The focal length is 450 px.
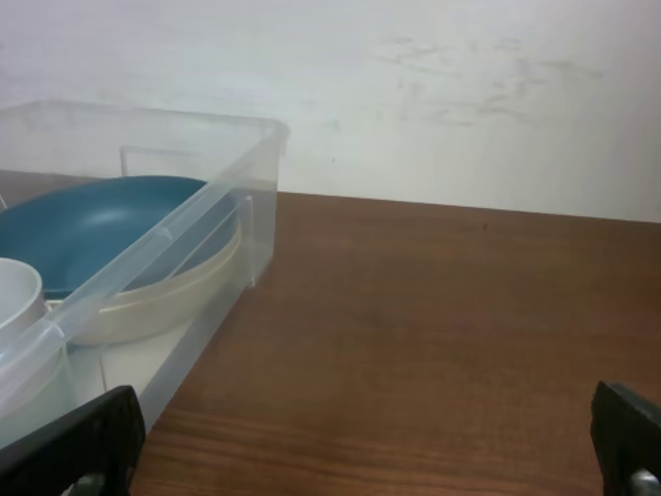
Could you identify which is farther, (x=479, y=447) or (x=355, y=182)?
(x=355, y=182)

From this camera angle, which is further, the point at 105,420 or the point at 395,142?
the point at 395,142

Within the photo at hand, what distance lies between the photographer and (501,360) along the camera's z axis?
34.9cm

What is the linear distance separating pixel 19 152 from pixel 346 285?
0.343 m

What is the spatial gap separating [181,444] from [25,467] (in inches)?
9.37

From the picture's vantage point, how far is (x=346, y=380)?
33.0cm

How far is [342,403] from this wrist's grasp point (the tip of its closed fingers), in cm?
22.9

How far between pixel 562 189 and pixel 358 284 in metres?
0.333

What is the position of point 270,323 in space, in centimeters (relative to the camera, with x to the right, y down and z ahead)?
(-5.1, 6.4, 38.7)

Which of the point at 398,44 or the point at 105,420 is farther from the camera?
the point at 398,44

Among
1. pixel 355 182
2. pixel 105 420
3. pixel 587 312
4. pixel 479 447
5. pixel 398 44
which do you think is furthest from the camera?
pixel 355 182

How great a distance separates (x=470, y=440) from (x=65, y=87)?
645 millimetres

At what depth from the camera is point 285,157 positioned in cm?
61.5

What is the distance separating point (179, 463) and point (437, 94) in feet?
1.554

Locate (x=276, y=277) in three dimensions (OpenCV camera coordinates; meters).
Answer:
(-0.053, 0.029, 0.449)

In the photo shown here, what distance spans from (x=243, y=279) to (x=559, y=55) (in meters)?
0.436

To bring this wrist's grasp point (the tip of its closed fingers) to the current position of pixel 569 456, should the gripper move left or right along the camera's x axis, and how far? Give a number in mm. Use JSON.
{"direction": "right", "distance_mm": 147}

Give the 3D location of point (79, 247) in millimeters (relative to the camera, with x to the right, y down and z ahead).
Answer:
(-225, -1, 414)

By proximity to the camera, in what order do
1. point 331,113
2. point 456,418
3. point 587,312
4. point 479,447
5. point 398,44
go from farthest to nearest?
point 331,113, point 398,44, point 587,312, point 456,418, point 479,447

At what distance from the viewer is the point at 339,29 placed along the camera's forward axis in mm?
525

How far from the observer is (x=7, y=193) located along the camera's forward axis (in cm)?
43.1

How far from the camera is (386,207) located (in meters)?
0.603

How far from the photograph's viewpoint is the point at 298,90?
0.568 m

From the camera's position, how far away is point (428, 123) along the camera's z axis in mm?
563

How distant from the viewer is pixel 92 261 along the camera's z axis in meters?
0.409

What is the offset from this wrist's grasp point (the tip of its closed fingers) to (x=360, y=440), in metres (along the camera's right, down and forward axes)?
(0.014, 0.089, 0.191)

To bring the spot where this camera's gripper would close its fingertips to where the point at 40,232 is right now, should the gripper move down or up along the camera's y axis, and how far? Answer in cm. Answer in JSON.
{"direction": "up", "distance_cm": 4.8}
